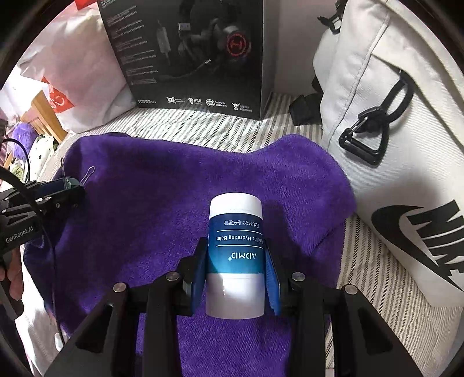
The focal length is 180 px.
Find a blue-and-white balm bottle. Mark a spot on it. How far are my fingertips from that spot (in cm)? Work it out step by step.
Where the fingertips would meet: at (237, 246), depth ≈ 12.9 cm
Blue-and-white balm bottle: at (235, 286), depth ≈ 8.2 cm
Ahead = object depth - fingertip depth = 8.2 - 12.9 = -4.7 cm
Right of the fingertips ≈ -0.1 cm
Down from the fingertips ≈ 0.8 cm
Distance = sqrt(ahead^2 + right^2 + down^2) = sqrt((-4.7)^2 + (-0.1)^2 + 0.8^2) = 4.8 cm
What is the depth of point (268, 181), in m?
0.133
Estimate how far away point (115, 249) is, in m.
0.137
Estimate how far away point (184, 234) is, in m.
0.142
